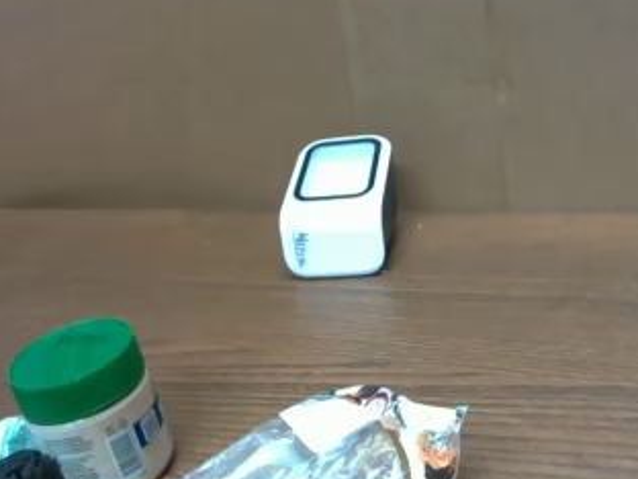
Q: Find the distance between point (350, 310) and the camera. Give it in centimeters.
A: It's 52 cm away.
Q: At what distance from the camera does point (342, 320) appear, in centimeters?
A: It's roughly 51 cm from the lens.
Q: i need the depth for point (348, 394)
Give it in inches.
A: Roughly 14 in.
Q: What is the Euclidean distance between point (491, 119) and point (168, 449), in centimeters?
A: I'd say 40 cm.
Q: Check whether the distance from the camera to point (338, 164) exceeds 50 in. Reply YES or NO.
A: NO
